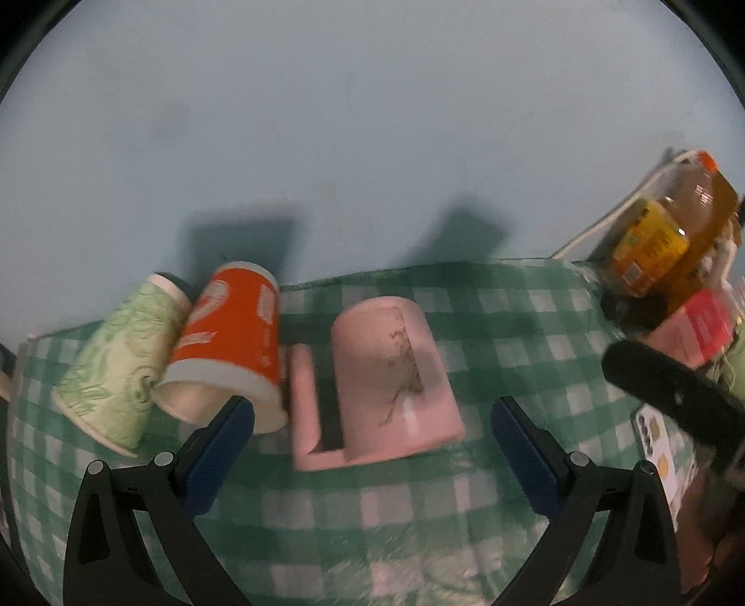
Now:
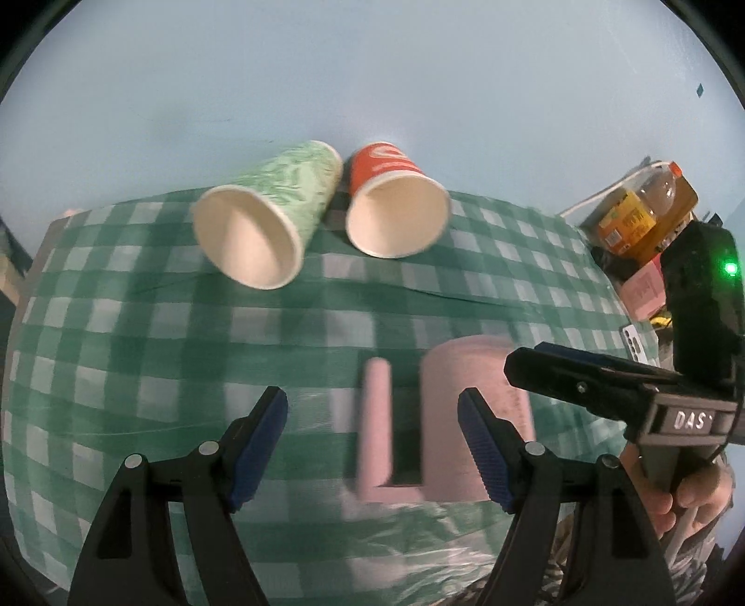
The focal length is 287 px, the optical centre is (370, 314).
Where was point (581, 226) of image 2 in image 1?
[588, 261]
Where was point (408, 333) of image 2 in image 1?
[258, 509]
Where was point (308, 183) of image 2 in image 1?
[117, 366]
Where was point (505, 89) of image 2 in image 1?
[386, 103]
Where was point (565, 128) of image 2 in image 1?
[531, 135]
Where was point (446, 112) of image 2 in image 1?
[300, 179]
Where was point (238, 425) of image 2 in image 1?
on the gripper
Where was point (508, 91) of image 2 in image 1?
[394, 104]
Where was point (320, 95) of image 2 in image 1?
[137, 222]
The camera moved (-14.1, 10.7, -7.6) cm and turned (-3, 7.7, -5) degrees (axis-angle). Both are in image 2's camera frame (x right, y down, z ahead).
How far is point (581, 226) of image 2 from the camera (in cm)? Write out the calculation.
Same point in image 1: (588, 261)
Lens distortion: too large to triangulate
Depth by eye ≈ 44.8 cm
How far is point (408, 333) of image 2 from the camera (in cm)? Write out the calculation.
Same point in image 1: (258, 509)
Lens distortion: too large to triangulate
Depth by eye ≈ 22.7 cm
